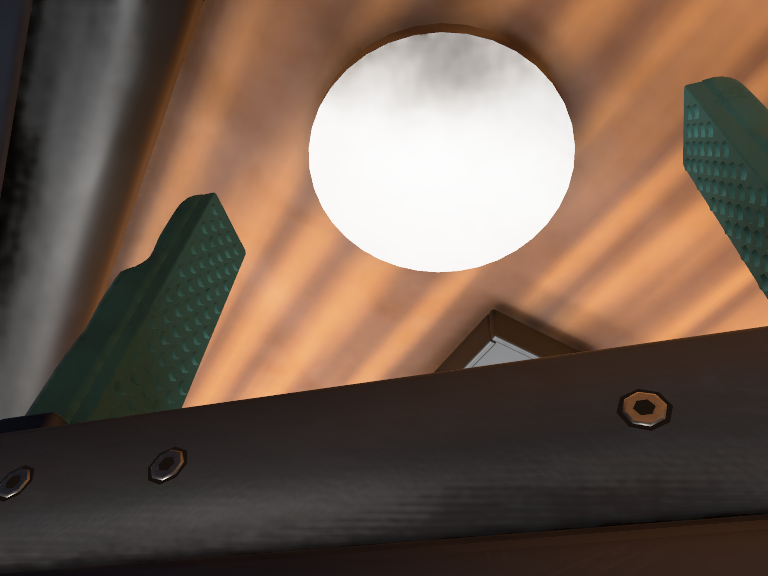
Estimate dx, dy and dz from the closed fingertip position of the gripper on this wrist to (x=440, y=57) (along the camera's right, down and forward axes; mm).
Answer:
(2, -36, 17)

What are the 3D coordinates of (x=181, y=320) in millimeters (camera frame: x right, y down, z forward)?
(-43, 7, 131)

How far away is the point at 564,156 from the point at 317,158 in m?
0.074

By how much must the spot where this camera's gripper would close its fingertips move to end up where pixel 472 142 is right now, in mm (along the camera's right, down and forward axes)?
(13, -16, 32)

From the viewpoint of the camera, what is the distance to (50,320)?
20.6 centimetres

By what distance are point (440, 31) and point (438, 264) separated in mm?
77

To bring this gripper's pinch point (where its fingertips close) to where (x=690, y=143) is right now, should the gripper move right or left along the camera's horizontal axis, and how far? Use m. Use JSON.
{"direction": "right", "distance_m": 0.053}

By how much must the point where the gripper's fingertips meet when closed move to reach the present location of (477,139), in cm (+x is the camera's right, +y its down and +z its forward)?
(1.4, -1.7, 3.1)

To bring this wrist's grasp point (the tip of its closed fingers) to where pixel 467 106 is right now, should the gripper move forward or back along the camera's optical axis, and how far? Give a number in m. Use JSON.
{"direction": "forward", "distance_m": 0.025}

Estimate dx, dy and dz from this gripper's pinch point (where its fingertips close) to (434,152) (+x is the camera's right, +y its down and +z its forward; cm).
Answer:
(0.2, -1.4, 3.5)

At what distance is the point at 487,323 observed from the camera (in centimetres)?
22.7

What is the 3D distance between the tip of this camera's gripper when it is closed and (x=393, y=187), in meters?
0.045

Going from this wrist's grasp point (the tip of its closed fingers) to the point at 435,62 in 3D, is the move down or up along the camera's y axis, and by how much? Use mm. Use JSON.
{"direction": "up", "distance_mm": 35}

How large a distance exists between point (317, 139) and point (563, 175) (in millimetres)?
75

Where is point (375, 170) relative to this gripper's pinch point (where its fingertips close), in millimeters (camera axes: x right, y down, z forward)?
(-16, -10, 40)

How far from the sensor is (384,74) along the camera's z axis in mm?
171

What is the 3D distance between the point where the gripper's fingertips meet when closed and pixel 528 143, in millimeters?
45

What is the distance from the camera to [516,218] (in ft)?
0.646

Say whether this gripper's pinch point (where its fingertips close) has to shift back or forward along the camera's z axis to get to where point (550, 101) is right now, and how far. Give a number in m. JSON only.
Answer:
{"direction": "forward", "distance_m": 0.022}

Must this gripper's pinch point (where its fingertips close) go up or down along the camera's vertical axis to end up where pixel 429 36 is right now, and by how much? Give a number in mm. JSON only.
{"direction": "up", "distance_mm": 40}
